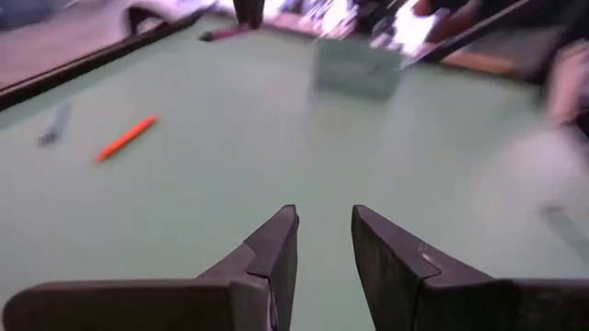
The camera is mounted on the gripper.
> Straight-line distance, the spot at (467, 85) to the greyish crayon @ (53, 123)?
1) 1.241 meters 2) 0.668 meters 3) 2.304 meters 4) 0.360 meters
2) 0.668 meters
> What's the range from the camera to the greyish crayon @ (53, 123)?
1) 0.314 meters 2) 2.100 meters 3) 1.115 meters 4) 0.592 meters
1) 0.314 meters
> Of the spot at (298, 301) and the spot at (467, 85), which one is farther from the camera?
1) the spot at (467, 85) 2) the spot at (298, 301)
1) the spot at (467, 85)
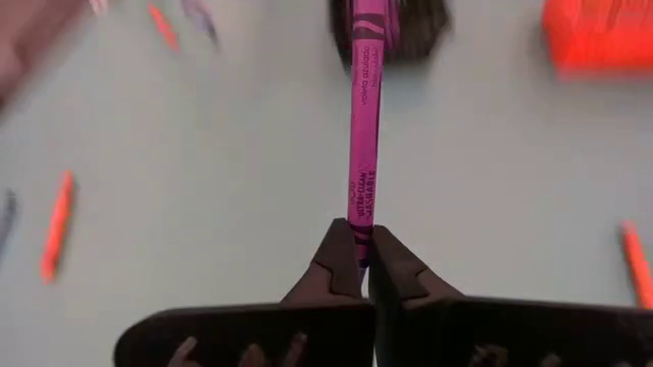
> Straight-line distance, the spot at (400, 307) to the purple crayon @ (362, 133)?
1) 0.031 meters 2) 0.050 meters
2) 0.050 meters
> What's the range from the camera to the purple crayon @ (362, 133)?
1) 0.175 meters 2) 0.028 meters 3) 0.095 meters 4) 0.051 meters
3) 0.095 meters
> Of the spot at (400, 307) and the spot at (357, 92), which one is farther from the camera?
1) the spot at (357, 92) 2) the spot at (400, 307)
1) the spot at (357, 92)
